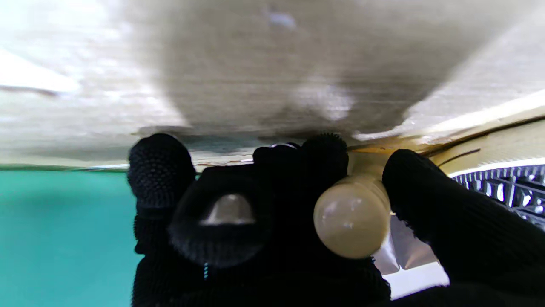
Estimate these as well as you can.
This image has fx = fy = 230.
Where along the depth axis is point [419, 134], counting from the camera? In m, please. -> roughly 0.117 m
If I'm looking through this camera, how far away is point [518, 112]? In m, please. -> roughly 0.094 m
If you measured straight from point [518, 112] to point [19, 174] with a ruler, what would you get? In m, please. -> roughly 0.205 m
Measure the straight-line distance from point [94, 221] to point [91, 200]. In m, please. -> roughly 0.010 m
